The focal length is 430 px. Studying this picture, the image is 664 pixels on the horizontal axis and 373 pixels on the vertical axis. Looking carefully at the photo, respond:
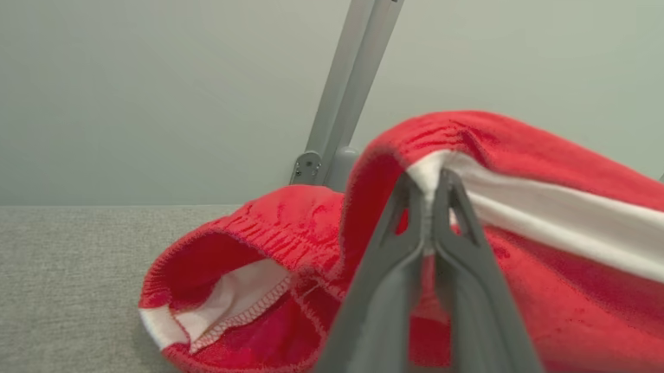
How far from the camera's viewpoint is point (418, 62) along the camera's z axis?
0.590 metres

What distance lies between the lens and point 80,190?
1.809ft

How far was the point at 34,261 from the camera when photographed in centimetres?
21.5

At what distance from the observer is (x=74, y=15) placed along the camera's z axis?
0.433m

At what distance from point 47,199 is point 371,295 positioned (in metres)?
0.576

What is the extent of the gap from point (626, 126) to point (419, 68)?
0.573 metres

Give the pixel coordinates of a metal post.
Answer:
[366, 19]

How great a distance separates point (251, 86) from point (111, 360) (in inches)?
15.68

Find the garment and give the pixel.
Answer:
(250,296)

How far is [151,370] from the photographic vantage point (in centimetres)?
18.2

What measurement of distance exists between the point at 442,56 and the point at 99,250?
0.507m

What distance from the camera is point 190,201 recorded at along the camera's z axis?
0.609 meters

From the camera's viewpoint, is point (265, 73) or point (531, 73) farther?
point (531, 73)

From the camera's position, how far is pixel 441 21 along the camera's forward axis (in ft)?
1.830

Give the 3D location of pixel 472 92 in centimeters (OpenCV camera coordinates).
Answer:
(22.5, -15.3, 65.0)

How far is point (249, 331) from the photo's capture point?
202 millimetres

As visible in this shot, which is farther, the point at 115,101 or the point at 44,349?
the point at 115,101

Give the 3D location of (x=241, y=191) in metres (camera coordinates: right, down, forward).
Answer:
(-0.123, 0.006, 0.625)

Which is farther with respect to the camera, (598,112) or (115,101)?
(598,112)
